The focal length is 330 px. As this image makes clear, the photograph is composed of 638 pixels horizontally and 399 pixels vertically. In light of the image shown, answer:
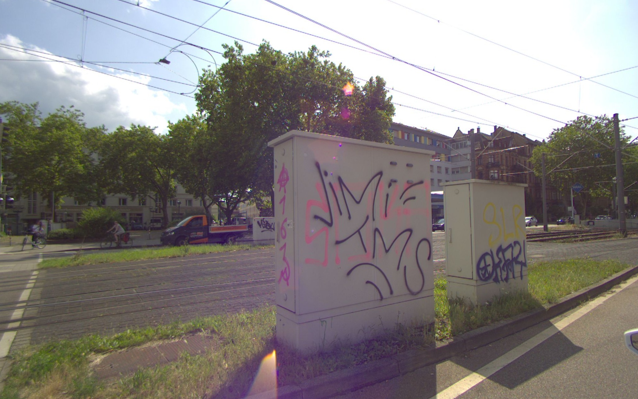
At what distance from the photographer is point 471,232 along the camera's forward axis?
475 centimetres

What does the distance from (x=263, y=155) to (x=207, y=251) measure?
25.3 m

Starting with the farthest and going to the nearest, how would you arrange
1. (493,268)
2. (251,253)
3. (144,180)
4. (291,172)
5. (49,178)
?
1. (144,180)
2. (49,178)
3. (251,253)
4. (493,268)
5. (291,172)

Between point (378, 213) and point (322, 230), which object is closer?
point (322, 230)

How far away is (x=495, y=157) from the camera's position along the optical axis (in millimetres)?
71441

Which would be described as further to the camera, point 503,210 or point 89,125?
point 89,125

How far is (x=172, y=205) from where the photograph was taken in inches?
3065

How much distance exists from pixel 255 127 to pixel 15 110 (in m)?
42.0

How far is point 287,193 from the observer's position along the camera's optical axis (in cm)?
320

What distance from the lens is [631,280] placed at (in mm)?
7013

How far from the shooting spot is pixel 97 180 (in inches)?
2188

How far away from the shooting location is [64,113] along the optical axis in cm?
4681

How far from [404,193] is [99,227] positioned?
2744 centimetres

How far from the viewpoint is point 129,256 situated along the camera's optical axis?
38.7 ft

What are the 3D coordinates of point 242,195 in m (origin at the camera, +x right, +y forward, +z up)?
(-13.76, 59.42, 0.63)

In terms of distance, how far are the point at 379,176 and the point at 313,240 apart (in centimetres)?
111

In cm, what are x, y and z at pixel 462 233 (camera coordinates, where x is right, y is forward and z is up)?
(214, 487, -48)

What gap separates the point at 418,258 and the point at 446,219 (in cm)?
133

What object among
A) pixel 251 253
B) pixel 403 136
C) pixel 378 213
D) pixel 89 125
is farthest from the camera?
pixel 403 136

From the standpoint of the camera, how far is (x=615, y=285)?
655cm

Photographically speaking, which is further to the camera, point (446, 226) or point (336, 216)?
point (446, 226)

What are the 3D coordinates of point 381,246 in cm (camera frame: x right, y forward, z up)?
(71, 373, -51)

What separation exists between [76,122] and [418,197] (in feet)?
189
